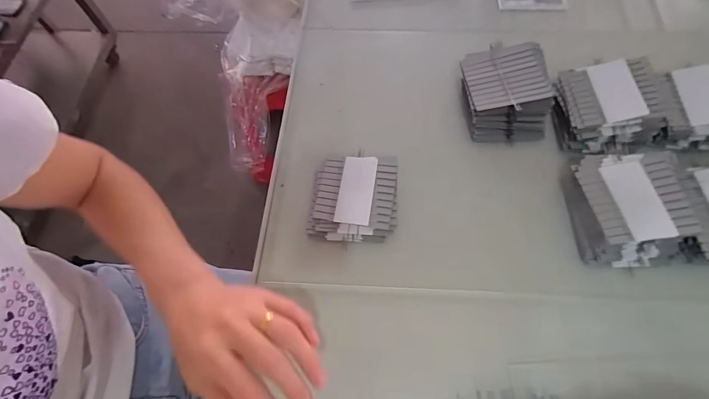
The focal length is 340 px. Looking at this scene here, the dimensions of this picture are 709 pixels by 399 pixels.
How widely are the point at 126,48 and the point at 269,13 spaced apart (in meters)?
1.14

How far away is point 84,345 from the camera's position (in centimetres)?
32.4

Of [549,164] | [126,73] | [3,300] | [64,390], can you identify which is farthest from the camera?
[126,73]

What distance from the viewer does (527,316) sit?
0.32 metres

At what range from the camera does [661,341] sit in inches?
12.13

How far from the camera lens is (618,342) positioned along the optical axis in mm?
308

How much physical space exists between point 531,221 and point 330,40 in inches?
13.57

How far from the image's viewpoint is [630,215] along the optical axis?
31.7 cm

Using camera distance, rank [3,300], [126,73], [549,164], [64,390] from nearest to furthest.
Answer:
[3,300], [64,390], [549,164], [126,73]

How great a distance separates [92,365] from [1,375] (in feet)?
0.38

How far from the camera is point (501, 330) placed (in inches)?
12.33

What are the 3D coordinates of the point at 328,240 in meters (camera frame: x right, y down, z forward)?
(-0.027, 0.042, 0.346)

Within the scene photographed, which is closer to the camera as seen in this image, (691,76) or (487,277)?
(487,277)

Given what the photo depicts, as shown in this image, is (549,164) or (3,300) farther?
(549,164)

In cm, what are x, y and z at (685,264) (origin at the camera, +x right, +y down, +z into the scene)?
(31.9, 6.3, 33.0)

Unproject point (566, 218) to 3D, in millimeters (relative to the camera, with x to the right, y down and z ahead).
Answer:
(216, 19, 349)

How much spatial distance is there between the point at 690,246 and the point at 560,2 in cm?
36.5

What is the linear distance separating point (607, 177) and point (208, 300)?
1.261 feet

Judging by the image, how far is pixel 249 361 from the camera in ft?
0.79

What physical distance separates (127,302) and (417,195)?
0.35m

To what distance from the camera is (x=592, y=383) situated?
0.29 metres

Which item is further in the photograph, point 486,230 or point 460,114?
point 460,114

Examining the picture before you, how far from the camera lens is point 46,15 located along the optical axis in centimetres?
138.2
